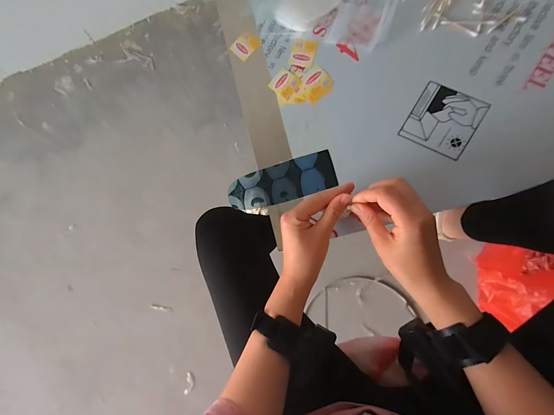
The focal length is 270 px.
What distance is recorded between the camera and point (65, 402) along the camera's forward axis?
37.70 inches

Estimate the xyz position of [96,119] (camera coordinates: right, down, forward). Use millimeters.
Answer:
(-672, -327, 1006)

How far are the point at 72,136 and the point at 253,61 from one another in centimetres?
95.0

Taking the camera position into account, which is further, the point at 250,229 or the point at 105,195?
the point at 105,195

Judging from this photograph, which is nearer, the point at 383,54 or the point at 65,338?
the point at 383,54

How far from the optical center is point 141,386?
904mm

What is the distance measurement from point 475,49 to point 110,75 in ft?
3.747

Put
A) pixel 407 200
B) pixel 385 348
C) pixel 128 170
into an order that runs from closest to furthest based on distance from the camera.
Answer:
pixel 407 200 → pixel 385 348 → pixel 128 170

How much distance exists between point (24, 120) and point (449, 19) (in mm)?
1435

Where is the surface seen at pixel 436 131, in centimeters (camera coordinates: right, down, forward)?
(23.2, -11.0, 39.3)

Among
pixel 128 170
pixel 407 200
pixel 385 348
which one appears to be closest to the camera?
pixel 407 200

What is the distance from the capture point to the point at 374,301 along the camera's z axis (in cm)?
80.3

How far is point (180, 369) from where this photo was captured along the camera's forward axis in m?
0.903

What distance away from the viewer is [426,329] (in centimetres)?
29.9

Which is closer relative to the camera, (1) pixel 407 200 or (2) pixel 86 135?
(1) pixel 407 200

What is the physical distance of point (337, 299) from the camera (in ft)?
2.735

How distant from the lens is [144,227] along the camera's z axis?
0.979 metres

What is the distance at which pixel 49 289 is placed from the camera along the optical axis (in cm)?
103.1

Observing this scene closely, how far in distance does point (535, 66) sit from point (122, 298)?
1.198m

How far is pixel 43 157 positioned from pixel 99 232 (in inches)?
15.29

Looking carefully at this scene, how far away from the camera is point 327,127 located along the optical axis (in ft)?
1.433

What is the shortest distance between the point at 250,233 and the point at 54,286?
1010 mm

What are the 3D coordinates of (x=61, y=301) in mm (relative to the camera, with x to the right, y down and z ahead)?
(-808, 355, 1013)
